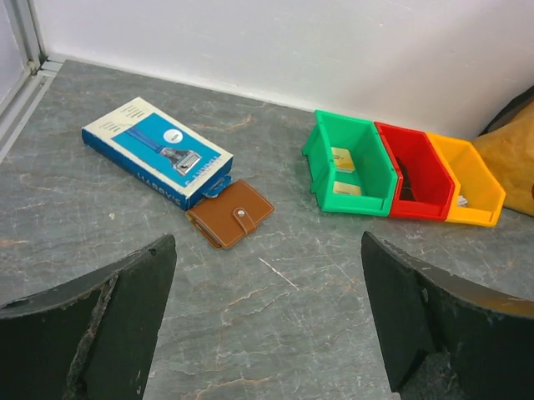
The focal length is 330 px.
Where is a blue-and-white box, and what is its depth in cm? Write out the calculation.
Position in the image: (180, 164)
Edges: (107, 114), (220, 190)
Size in the image = sqrt((220 - 107)^2 + (190 - 114)^2) = 136 px
Real size: about 20.8 cm
Depth = focal length * real size / size in the image = 330 * 20.8 / 136 = 50.5 cm
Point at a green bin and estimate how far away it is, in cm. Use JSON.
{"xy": [355, 135], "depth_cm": 61.6}
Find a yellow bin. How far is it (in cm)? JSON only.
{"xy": [476, 182], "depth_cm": 64.7}
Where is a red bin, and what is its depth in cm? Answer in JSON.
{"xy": [425, 185], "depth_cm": 61.0}
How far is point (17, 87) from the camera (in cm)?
52.5
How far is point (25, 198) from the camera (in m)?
0.403
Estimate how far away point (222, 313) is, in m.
0.389
